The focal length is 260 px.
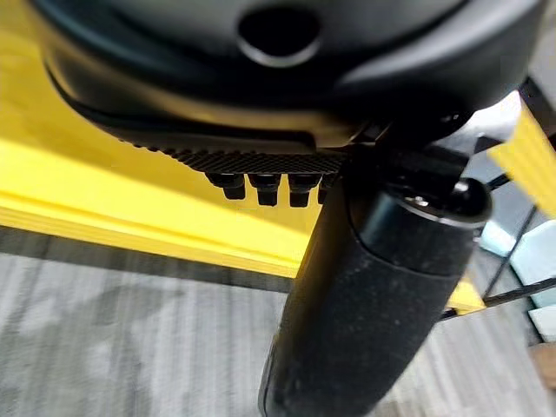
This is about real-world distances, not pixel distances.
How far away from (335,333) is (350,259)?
0.02 meters

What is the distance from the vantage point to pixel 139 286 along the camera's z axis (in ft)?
1.61

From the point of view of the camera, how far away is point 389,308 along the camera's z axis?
0.07 m

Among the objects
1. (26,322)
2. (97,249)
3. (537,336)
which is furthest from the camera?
(537,336)

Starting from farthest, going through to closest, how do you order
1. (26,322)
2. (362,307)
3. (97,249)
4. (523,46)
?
1. (97,249)
2. (26,322)
3. (362,307)
4. (523,46)

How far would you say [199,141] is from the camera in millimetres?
62

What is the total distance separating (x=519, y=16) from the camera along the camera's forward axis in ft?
0.13

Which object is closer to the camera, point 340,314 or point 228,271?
point 340,314

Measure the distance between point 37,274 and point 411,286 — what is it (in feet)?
1.86

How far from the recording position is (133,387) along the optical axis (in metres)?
0.42

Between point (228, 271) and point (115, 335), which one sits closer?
point (115, 335)

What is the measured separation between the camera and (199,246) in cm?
38.6

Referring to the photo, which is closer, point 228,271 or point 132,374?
point 132,374

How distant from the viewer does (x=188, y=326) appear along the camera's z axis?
1.656 ft

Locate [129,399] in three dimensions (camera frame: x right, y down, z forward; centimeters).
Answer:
(-25.3, 28.3, 40.8)

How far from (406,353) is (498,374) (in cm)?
136.0

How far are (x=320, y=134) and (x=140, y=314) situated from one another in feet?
1.74

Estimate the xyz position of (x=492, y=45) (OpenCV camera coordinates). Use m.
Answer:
(0.034, -0.029, 0.043)

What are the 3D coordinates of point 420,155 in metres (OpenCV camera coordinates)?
(0.030, -0.015, 0.061)

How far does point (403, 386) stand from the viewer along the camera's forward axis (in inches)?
29.06

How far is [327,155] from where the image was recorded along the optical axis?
0.239 feet

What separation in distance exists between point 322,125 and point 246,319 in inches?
22.83
